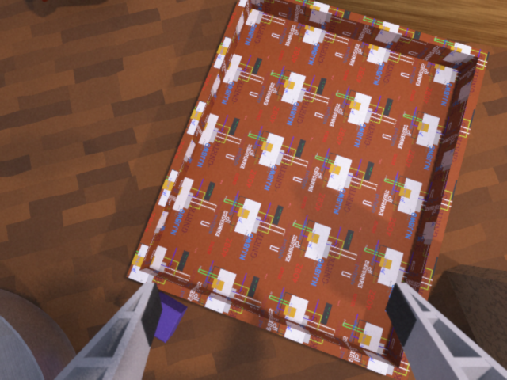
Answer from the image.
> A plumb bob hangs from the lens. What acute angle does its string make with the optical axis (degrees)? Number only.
9
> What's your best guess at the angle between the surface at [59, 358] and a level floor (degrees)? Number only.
81
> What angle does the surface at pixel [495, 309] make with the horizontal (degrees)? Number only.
90
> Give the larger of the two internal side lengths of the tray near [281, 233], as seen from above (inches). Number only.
12
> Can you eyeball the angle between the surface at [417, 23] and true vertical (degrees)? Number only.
0
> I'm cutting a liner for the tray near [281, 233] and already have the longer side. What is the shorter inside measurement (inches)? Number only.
9
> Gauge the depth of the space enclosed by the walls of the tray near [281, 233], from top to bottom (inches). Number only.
1
